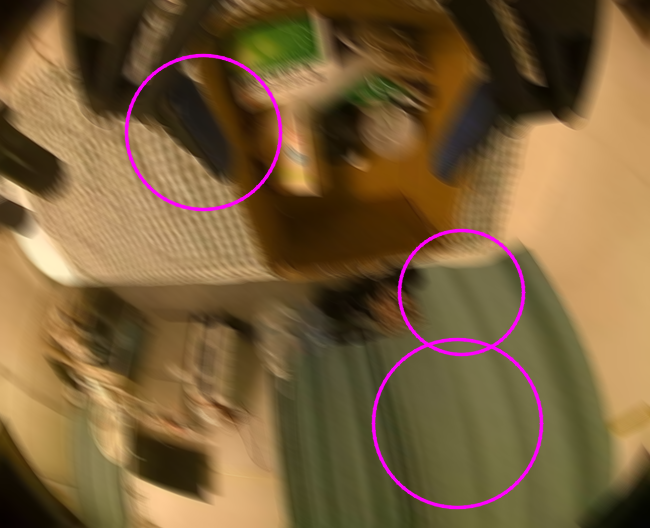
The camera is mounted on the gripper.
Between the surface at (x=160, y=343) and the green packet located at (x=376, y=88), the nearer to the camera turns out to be the green packet located at (x=376, y=88).
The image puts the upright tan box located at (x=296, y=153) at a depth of 23cm.
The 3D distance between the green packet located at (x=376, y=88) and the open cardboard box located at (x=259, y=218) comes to 18cm.
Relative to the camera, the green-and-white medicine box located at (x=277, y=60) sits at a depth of 16cm.
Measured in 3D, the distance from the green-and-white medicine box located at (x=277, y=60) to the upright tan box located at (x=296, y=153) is 10cm.
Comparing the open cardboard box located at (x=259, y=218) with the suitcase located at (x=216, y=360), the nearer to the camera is the open cardboard box.
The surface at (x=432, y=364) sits 119cm from the camera.
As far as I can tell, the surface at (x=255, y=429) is 139cm from the camera.
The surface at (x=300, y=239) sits 32cm from the camera.
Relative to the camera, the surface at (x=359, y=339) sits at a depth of 200cm.
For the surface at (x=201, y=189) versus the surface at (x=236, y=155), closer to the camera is the surface at (x=236, y=155).
